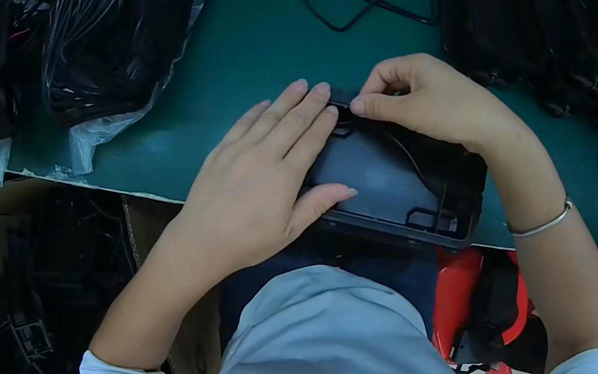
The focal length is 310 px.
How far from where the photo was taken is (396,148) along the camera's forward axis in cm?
27.1

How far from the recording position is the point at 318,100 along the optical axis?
242 mm

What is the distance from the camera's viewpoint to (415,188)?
0.27 m

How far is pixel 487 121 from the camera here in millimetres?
173

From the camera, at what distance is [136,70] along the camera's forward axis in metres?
0.24

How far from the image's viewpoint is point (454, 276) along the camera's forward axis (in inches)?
23.23

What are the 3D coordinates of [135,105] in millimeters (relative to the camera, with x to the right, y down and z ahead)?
(-152, -77, 255)

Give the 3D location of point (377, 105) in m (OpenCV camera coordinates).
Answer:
(0.059, -0.063, 0.228)

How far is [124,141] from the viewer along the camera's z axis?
29.2 centimetres

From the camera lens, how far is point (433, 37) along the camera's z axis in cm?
31.4

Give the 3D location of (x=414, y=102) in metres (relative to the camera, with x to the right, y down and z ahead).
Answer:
(0.081, -0.061, 0.205)

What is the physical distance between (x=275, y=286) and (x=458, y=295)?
415mm

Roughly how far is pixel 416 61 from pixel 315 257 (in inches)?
13.75

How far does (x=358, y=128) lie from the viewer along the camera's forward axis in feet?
0.92
